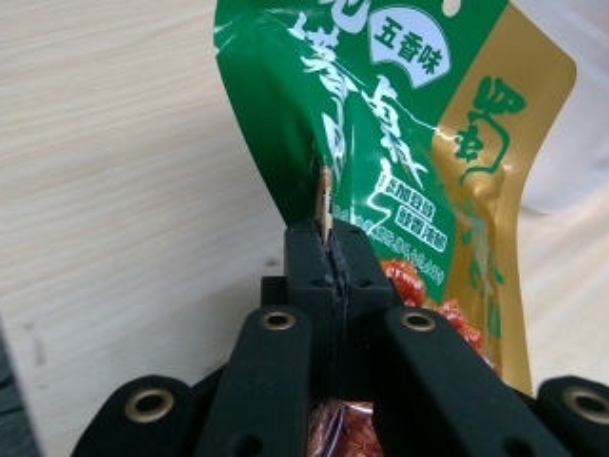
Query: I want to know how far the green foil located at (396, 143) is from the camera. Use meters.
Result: 0.154 m.
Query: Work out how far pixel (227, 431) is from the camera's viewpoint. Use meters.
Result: 0.049 m.
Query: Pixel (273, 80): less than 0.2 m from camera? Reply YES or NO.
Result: YES.
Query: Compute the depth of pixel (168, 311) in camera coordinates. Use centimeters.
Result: 19.3 cm.
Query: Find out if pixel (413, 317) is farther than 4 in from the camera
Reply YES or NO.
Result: NO.
